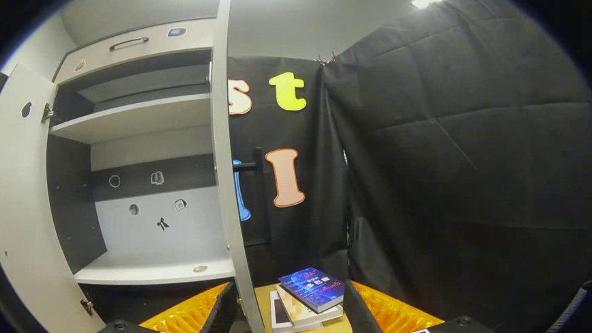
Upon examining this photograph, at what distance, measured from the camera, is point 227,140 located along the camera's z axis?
0.630ft

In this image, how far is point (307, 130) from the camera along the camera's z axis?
1.14 meters

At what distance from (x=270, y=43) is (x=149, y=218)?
4.106 feet

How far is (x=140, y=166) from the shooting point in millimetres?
544

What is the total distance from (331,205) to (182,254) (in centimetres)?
75.9

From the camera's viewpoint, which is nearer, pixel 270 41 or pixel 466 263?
pixel 466 263

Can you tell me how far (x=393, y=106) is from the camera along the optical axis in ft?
2.54

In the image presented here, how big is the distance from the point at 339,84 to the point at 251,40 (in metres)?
0.62

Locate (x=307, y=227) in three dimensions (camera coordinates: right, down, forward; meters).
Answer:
(0.060, 0.356, 1.090)

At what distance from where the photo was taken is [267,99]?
1.07 metres

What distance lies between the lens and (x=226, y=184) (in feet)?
0.62

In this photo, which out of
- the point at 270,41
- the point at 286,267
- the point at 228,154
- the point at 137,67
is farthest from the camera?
the point at 270,41

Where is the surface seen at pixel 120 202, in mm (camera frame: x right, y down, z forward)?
(-531, 101, 499)

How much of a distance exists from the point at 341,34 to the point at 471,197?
54.83 inches

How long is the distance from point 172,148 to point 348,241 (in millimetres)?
952

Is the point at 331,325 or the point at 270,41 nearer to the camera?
the point at 331,325

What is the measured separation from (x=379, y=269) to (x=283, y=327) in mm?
579

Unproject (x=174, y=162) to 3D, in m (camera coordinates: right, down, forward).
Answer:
(-0.371, -0.024, 0.600)

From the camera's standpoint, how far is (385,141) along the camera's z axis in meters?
0.83

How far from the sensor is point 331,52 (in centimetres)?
127.8

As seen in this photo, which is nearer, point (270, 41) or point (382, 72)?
point (382, 72)

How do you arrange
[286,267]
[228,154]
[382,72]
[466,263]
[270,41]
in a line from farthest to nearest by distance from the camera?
[270,41]
[286,267]
[382,72]
[466,263]
[228,154]

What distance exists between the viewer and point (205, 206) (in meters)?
0.63
